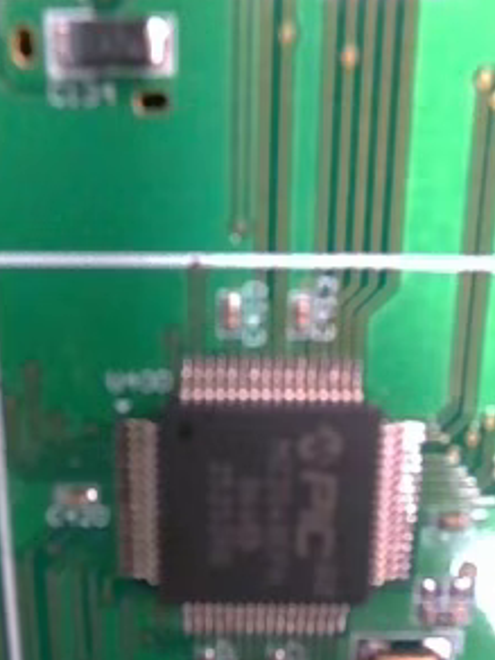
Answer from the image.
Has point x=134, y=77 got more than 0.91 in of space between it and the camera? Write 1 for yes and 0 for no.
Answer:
1
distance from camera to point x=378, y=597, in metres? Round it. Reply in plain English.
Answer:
In camera coordinates, point x=378, y=597 has a depth of 0.04 m.
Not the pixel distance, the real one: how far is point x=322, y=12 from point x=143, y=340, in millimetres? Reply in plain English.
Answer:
Taking depth into account, point x=322, y=12 and point x=143, y=340 are 15 mm apart.
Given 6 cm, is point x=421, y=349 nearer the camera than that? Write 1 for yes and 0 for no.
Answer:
1
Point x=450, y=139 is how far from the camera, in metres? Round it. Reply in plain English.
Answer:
From the lens, point x=450, y=139 is about 0.04 m away.
